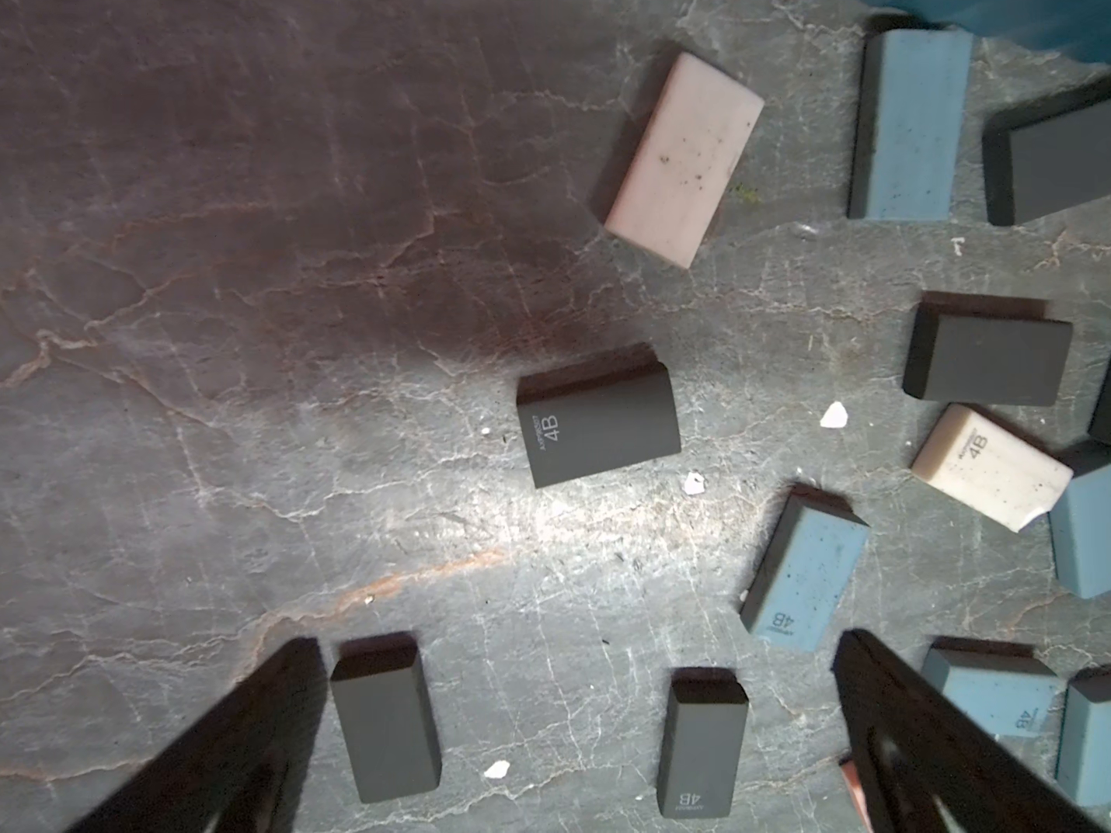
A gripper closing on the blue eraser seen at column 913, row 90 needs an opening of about 27mm.
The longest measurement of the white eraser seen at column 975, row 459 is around 48mm.
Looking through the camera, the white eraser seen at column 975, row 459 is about 162mm away.
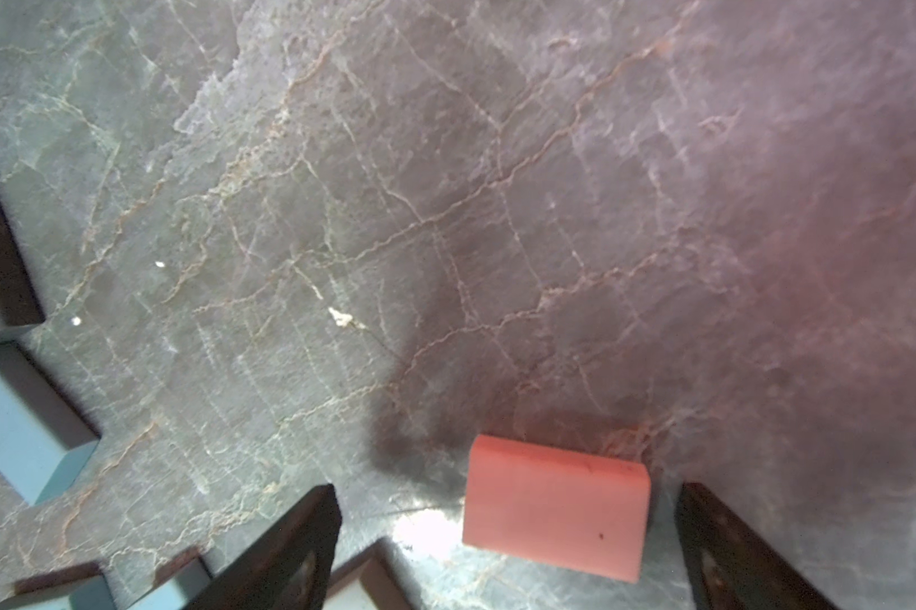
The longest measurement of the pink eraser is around 44mm.
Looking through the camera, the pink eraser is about 94mm away.
